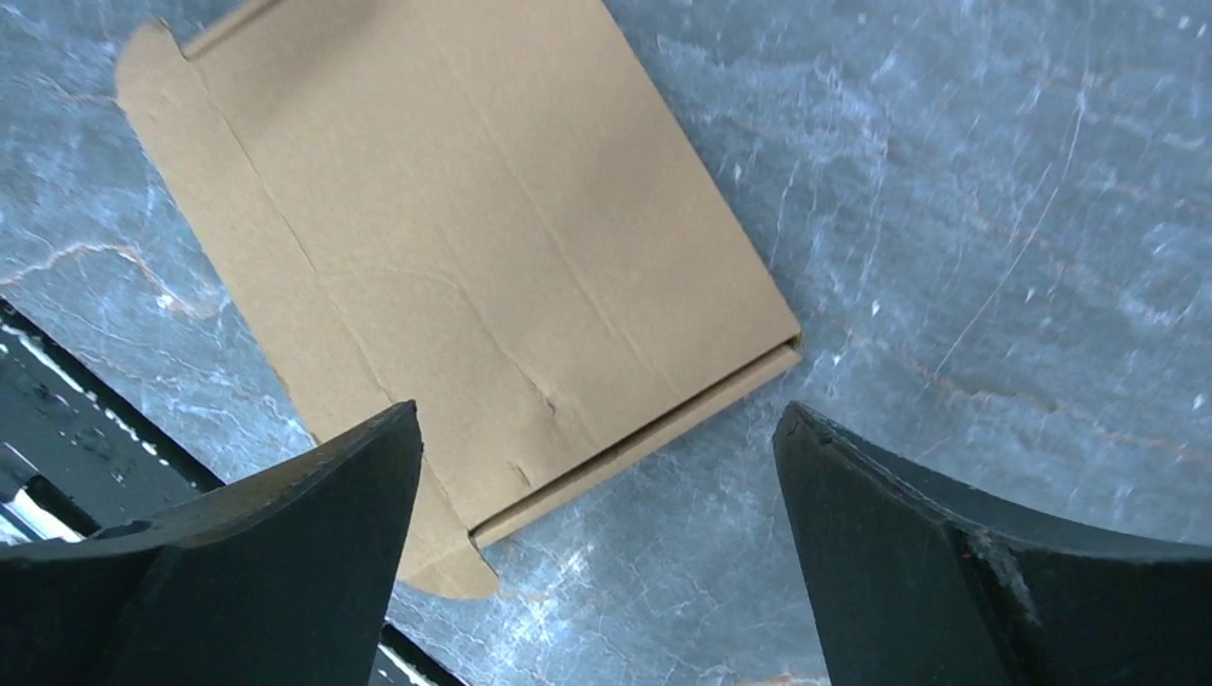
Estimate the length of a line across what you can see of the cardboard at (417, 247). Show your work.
Physical size: about 16.0 cm
Endpoints: (260, 344), (661, 100)
Size in the image = sqrt((661 - 260)^2 + (344 - 100)^2) = 469 px
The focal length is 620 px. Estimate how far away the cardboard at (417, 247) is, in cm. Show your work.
Depth = focal length * physical size / size in the image = 620 * 16.0 / 469 = 21.2 cm
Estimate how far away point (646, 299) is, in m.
0.21
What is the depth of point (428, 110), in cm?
21.0
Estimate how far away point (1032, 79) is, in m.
0.23
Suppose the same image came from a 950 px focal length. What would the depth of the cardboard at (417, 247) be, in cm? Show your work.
Depth = focal length * physical size / size in the image = 950 * 16.0 / 469 = 32.4 cm
